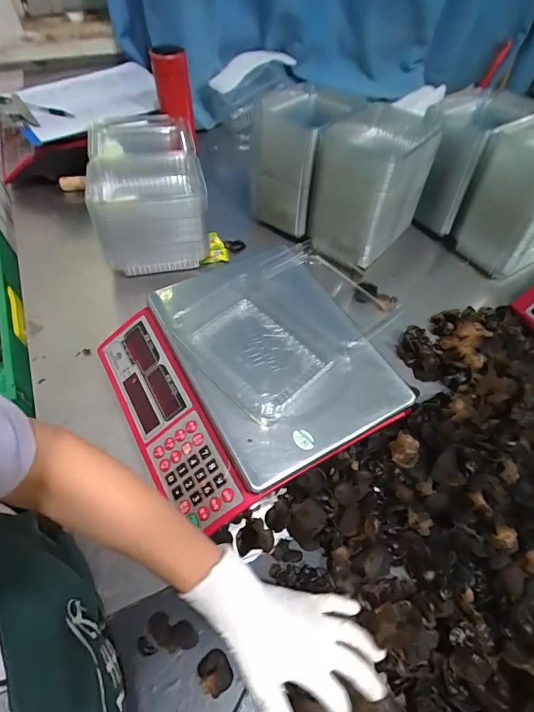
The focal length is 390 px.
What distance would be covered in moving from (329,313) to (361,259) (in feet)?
0.550

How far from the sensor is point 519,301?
64.3 centimetres

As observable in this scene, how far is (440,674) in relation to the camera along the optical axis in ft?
1.269

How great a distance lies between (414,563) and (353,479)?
0.360ft

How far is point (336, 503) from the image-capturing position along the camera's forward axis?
0.466 meters

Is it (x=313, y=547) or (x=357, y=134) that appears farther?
(x=357, y=134)

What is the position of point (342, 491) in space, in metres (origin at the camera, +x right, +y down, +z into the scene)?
(0.090, 0.161, 0.465)

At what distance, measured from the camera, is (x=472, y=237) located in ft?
2.310

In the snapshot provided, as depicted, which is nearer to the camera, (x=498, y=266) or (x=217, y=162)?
(x=498, y=266)

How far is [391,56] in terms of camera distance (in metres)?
1.079

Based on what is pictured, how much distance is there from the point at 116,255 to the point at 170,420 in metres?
0.318

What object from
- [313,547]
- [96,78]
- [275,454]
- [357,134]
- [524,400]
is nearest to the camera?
[275,454]

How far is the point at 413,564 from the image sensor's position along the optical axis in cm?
44.2

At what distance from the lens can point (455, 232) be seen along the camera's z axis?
737 mm

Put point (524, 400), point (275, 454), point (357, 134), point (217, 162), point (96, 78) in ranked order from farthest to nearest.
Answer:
point (217, 162)
point (96, 78)
point (357, 134)
point (524, 400)
point (275, 454)

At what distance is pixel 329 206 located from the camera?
2.305 feet

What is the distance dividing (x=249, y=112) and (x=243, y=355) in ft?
2.264

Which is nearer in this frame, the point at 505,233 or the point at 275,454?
the point at 275,454

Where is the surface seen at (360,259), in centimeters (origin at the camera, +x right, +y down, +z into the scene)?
(16.1, -16.6, 67.5)

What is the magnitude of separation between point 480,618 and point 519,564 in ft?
0.226

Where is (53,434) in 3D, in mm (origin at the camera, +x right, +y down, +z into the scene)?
(-181, 66, 333)

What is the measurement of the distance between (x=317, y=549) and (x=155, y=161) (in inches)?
25.05

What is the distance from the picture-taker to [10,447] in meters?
0.278
